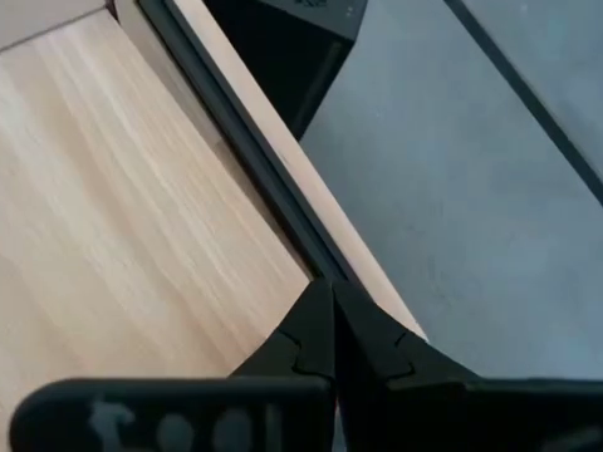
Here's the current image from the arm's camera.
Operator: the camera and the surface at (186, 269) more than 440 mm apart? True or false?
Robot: false
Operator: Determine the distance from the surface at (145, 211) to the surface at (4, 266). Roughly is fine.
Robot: about 68 mm
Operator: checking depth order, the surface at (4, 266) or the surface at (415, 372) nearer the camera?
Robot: the surface at (415, 372)
